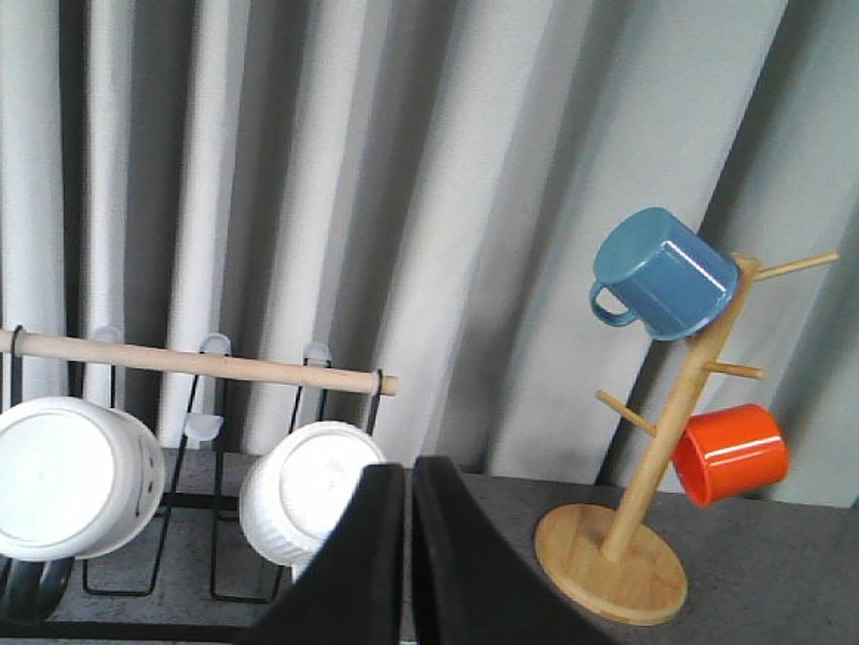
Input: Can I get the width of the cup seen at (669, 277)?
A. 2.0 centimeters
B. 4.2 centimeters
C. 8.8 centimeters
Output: C
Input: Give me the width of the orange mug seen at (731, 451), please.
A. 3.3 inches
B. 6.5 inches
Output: A
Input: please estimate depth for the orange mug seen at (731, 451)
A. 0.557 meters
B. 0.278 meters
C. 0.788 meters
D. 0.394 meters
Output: A
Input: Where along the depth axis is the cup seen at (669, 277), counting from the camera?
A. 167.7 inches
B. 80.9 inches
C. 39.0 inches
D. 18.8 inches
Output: D
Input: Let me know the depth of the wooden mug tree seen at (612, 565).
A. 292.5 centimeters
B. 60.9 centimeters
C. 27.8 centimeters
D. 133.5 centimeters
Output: B
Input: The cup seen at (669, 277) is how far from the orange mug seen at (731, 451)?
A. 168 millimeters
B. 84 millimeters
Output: A
